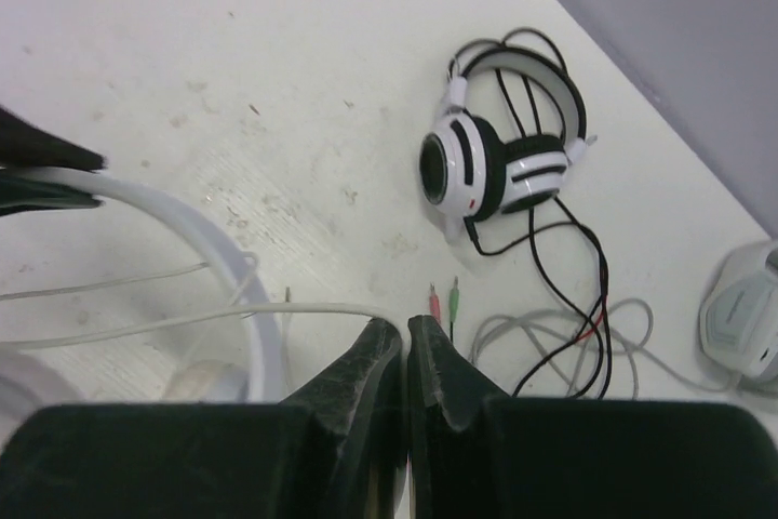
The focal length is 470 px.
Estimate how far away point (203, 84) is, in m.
0.442
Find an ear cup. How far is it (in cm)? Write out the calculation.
Pixel: (494, 148)
Edges: (488, 121), (488, 217)
Span in pixels = 217 − 121 = 96 px
True span ≈ 8.5 cm
Distance from the camera = focal length × true span / span in pixels = 470 × 8.5 / 96 = 41.6 cm
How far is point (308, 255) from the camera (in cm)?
45.2
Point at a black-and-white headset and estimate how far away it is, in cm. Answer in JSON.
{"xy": [487, 175], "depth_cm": 40.3}
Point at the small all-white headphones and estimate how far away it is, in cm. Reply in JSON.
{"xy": [774, 313], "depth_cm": 47.8}
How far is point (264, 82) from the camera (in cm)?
45.7
